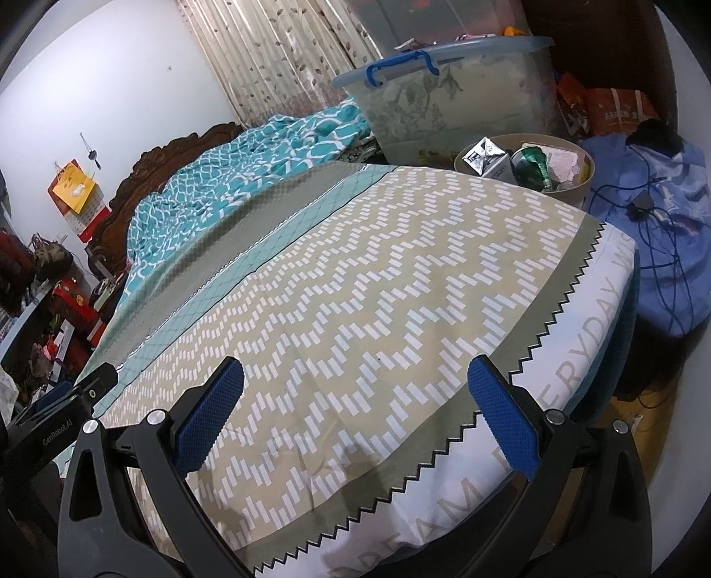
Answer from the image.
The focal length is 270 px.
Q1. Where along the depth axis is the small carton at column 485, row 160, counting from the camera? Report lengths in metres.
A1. 0.265 m

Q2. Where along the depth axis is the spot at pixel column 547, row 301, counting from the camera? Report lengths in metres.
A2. 0.144 m

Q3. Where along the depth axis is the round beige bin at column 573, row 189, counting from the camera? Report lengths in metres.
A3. 0.220 m

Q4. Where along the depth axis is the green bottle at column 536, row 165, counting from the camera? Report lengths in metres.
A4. 0.252 m

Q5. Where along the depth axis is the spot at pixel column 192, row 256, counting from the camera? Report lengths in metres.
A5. 0.523 m

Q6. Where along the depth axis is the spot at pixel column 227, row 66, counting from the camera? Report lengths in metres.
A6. 1.515 m

